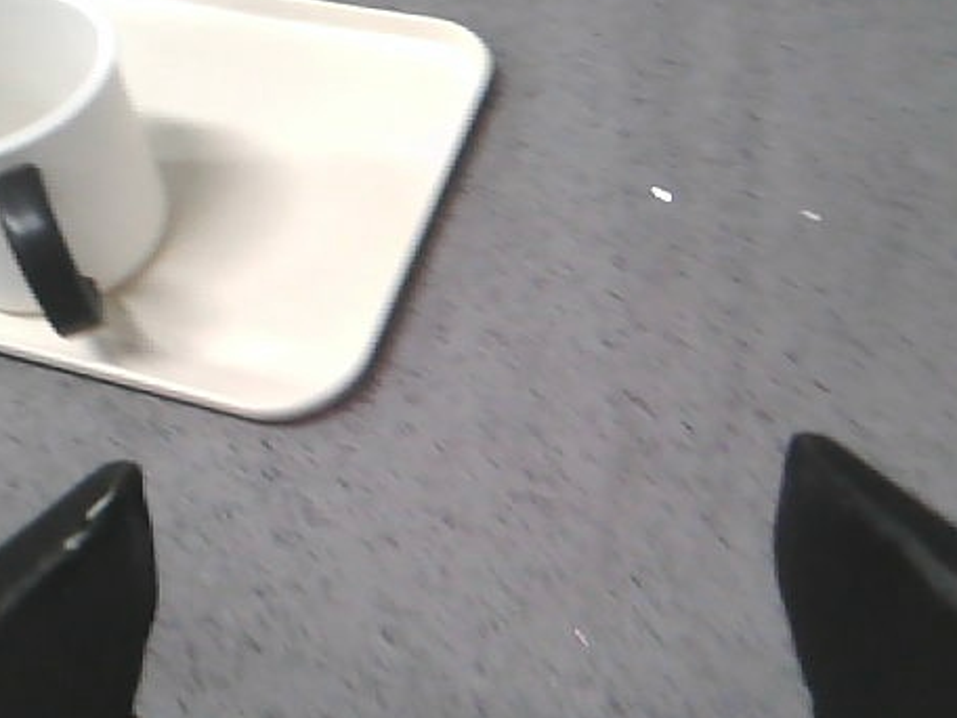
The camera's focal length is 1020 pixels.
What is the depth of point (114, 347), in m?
0.385
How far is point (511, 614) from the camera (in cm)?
30.8
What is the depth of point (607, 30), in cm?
49.4
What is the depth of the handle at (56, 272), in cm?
33.6
